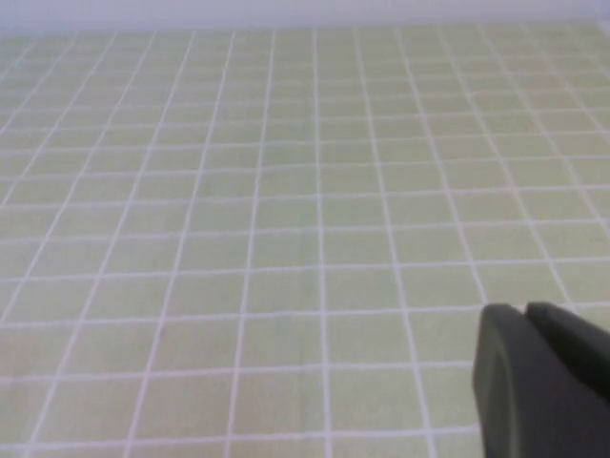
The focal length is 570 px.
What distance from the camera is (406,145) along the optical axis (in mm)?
537

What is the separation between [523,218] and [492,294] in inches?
3.76

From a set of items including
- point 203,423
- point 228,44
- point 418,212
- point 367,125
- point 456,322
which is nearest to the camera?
point 203,423

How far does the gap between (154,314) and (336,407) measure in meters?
0.13

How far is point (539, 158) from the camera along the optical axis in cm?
52.0

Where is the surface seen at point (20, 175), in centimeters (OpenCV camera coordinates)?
(-23.4, -5.1, 49.0)

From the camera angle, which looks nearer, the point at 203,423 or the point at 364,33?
the point at 203,423

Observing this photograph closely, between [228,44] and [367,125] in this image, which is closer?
[367,125]

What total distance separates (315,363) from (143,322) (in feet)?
0.37

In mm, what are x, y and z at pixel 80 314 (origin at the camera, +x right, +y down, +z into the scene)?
(-139, 50, 370)

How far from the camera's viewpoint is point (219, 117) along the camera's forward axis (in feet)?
1.89

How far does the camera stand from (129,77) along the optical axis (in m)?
0.65

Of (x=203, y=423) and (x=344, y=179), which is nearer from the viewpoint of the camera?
(x=203, y=423)

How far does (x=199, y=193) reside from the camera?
47.3cm

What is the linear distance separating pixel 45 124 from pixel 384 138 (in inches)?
12.89

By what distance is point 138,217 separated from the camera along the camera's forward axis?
0.45 m

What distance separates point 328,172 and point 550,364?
0.42 meters

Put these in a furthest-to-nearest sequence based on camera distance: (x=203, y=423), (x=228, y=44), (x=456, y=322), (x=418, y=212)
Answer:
(x=228, y=44) > (x=418, y=212) > (x=456, y=322) > (x=203, y=423)

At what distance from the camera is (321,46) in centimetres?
72.3

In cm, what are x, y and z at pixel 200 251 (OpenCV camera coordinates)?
(-7.0, 1.1, 41.8)

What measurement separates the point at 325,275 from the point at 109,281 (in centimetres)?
14.8

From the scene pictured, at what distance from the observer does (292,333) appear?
357mm

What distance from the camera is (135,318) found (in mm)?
368
